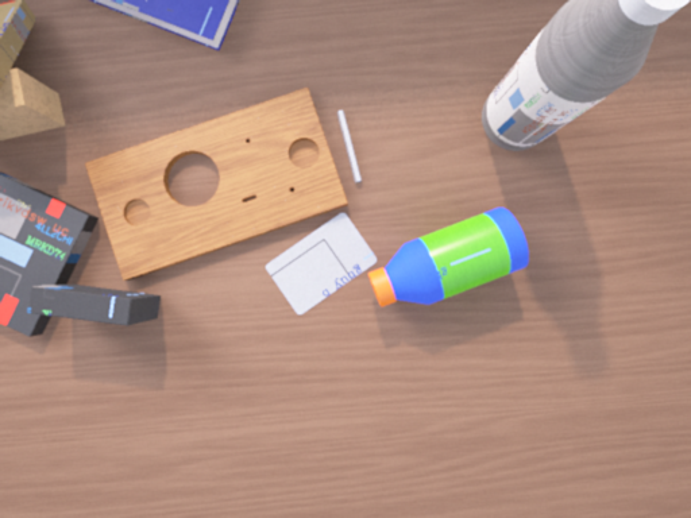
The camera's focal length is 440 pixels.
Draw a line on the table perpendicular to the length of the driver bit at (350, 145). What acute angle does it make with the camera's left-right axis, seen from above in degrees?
11 deg
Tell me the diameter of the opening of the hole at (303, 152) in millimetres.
27 millimeters
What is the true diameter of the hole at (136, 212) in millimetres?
24 millimeters
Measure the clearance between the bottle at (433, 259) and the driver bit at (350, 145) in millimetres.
70 millimeters
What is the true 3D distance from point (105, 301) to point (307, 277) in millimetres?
160 millimeters
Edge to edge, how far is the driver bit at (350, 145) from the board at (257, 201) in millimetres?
13 millimeters
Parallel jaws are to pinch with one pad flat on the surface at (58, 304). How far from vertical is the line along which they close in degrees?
0 deg
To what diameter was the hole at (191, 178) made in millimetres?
50 millimeters
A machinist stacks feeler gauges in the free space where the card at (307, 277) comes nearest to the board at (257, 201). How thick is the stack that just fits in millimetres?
5 millimeters
